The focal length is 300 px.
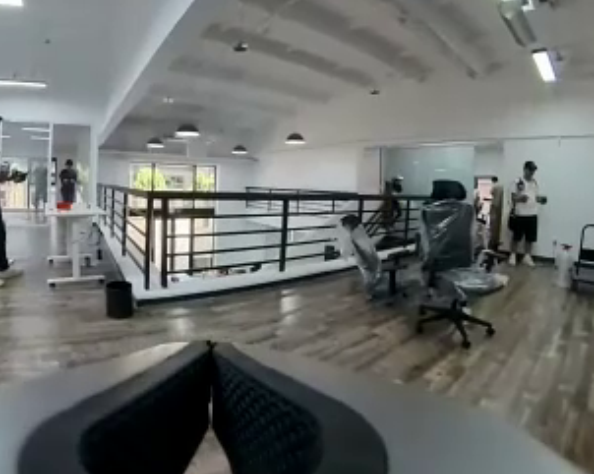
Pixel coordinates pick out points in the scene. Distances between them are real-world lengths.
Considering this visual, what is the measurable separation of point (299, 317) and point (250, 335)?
1.717ft

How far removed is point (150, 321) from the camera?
207.6 cm

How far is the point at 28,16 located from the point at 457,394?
6022mm

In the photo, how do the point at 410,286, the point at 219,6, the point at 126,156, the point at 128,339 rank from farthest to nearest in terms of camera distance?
1. the point at 126,156
2. the point at 410,286
3. the point at 128,339
4. the point at 219,6

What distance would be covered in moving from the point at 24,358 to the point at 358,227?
9.927 feet

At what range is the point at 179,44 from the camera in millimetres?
1738

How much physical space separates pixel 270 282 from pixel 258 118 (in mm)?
3404

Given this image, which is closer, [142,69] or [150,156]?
[142,69]

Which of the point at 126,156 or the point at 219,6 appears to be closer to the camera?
the point at 219,6

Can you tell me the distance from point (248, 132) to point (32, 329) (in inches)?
184.64

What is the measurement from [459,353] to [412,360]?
0.409 m

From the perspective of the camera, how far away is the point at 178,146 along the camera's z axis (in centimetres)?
481.0

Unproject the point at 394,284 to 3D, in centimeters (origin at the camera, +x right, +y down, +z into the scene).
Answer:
(90.5, 43.9, 283.0)

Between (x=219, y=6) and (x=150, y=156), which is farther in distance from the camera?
(x=150, y=156)

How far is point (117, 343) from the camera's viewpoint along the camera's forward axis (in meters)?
1.698

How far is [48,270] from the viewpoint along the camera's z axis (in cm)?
258.0

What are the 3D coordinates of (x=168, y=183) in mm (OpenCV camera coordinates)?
(-2266, -931, 4857)

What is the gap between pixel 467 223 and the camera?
99.93 inches

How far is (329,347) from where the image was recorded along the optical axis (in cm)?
210.4

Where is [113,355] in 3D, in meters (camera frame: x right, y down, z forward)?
(-1.090, 0.778, 1.567)

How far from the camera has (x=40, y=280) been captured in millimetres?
2309

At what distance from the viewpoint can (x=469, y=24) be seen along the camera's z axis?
3397mm

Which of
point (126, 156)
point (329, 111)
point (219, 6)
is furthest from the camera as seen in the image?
point (329, 111)
